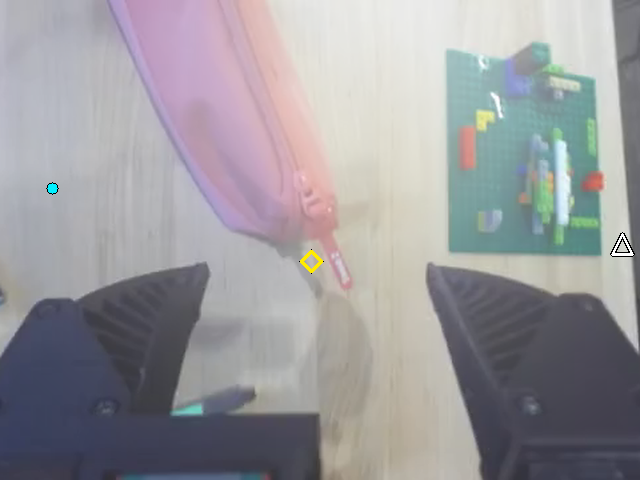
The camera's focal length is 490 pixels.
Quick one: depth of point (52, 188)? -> 279 mm
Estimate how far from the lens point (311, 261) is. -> 336 mm
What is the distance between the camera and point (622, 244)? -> 448 mm
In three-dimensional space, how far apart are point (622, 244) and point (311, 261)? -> 303 mm
